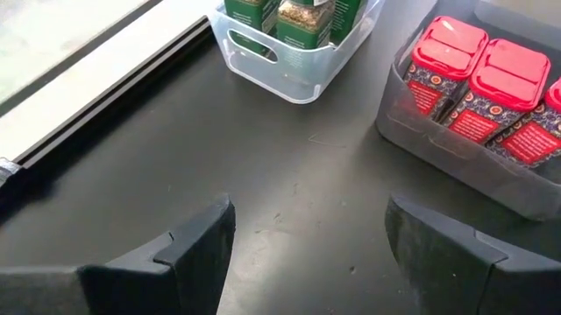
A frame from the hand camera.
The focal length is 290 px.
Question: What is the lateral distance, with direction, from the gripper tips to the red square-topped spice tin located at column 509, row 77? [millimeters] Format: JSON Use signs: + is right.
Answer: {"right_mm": 162}

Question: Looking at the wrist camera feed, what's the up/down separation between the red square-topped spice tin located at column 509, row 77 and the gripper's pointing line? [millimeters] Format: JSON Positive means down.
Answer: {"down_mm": -42}

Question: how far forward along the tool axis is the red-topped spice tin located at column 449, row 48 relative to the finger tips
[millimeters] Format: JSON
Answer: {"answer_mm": 149}

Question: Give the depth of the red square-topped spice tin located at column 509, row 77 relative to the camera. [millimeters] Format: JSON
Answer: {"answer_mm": 214}

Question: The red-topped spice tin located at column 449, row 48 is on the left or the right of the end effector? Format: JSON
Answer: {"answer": "right"}

